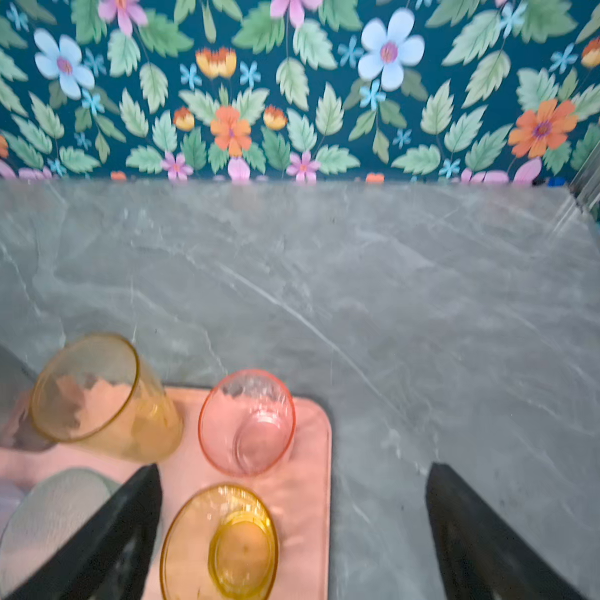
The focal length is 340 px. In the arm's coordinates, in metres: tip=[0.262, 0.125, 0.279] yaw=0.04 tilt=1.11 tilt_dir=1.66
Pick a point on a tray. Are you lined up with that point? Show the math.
Tray: pixel (293, 488)
Where the gripper would land, going straight down: (319, 533)
Gap right in the picture ≈ -0.024 m
Gap up in the picture ≈ 0.035 m
Picture right, in the arm's axes = (cos(yaw), sin(yaw)) = (cos(0.04), sin(0.04)) = (0.999, 0.040)
Picture up, in the arm's axes = (-sin(yaw), cos(yaw)) = (-0.040, 0.999)
Move = gap right × picture right + gap up × picture up = -0.024 × (0.999, 0.040) + 0.035 × (-0.040, 0.999) = (-0.025, 0.034) m
Target = tip + move = (0.262, 0.125) + (-0.025, 0.034) = (0.237, 0.159) m
Length of the move = √((-0.025)² + 0.034²) = 0.042 m
Lined up (within 0.02 m)? 0.042 ≥ 0.02, so no
